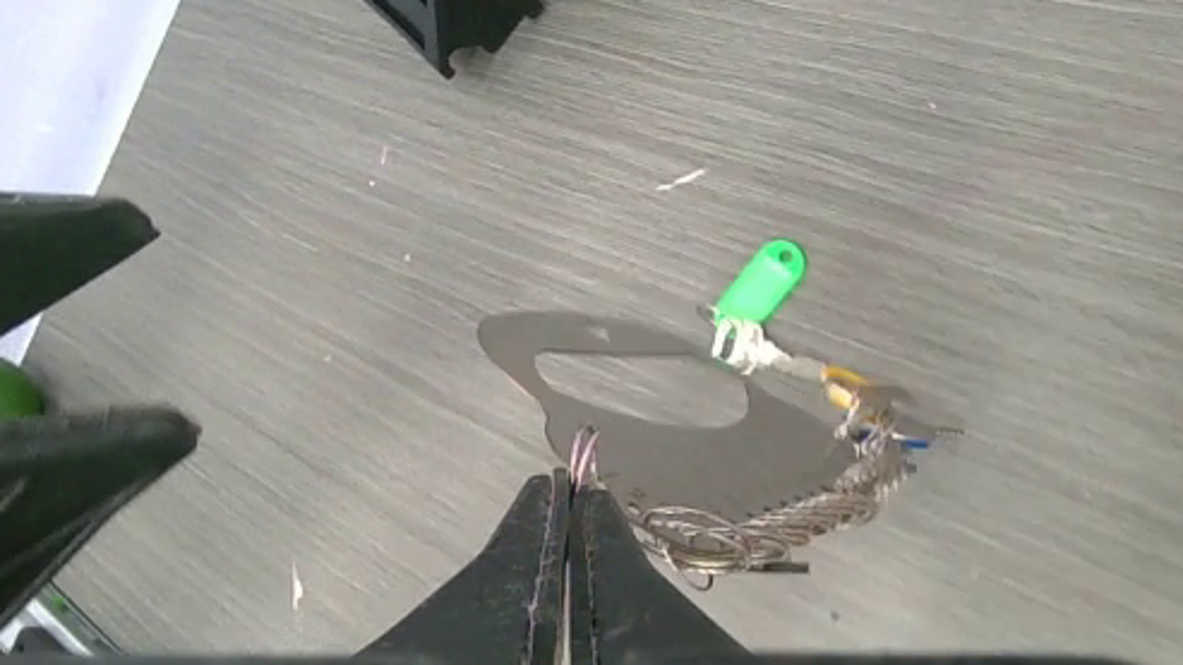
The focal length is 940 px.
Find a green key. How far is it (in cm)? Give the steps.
Location: (776, 270)
Endpoints: (736, 319), (795, 246)
Span in pixels = √((795 - 736)² + (319 - 246)²) = 94 px
Physical span ≈ 4.0 cm
Distance from the camera = focal length · physical span / span in pixels = 940 · 4.0 / 94 = 40.0 cm
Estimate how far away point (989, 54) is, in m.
0.38
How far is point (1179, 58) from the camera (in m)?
0.35
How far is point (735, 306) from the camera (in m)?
0.41
